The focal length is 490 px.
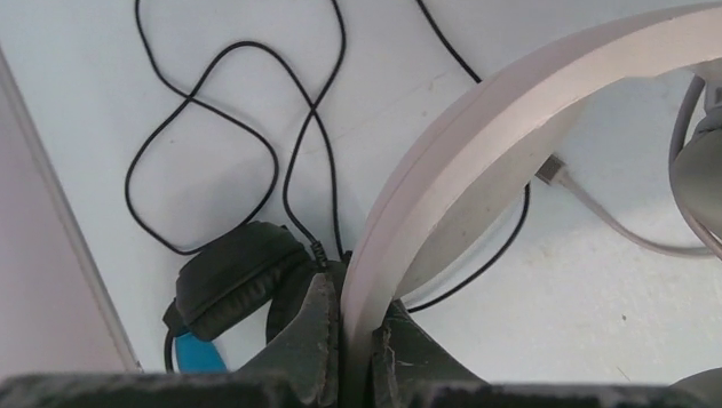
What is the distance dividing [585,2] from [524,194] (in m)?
0.127

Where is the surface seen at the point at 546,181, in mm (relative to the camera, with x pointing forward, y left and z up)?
(329, -125, 15)

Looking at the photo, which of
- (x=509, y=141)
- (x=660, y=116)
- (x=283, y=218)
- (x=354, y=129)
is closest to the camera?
(x=509, y=141)

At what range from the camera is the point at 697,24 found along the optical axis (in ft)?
0.298

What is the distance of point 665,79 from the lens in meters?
0.304

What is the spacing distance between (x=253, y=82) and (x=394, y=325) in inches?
13.12

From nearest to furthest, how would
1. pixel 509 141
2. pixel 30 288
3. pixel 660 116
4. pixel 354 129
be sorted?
pixel 509 141, pixel 660 116, pixel 354 129, pixel 30 288

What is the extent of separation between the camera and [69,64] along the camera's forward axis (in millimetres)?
458

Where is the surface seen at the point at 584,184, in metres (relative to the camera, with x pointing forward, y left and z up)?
(0.326, -0.149, 0.013)

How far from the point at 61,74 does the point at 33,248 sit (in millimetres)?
183

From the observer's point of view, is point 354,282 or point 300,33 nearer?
point 354,282

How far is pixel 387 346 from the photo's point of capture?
90mm

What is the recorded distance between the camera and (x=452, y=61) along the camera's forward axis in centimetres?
34.5

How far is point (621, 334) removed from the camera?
0.329 metres

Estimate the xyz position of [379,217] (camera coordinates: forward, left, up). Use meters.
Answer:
(0.103, -0.004, -0.003)

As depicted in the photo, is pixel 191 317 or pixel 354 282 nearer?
pixel 354 282

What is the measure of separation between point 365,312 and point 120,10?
0.435m

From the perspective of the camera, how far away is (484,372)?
364mm

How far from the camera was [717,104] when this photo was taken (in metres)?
0.124

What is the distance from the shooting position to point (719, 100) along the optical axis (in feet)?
0.405

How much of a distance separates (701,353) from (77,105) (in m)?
0.543

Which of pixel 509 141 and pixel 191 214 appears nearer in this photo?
pixel 509 141

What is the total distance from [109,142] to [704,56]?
46.7 centimetres
